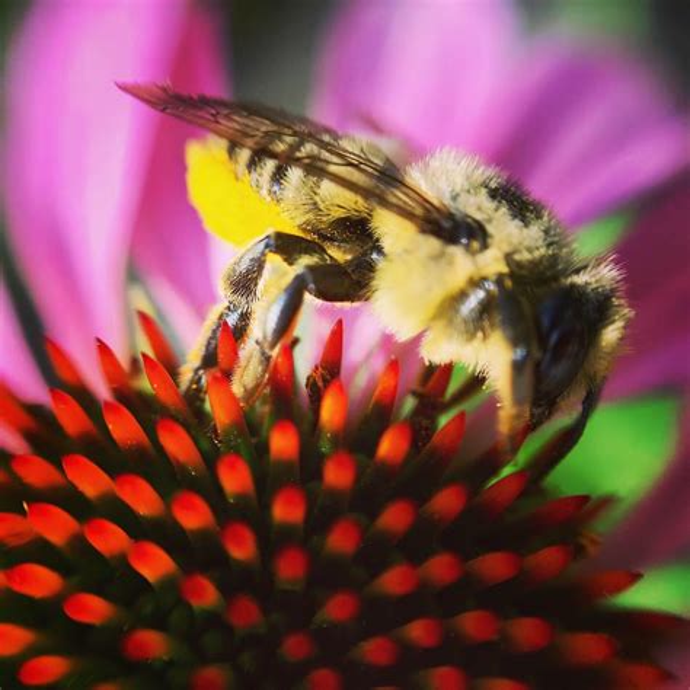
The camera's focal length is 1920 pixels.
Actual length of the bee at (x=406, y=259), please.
The estimated length of the bee at (x=406, y=259) is 1.3 cm.
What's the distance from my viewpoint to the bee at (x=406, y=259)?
In this image, the depth of the bee at (x=406, y=259) is roughly 4.5 cm.
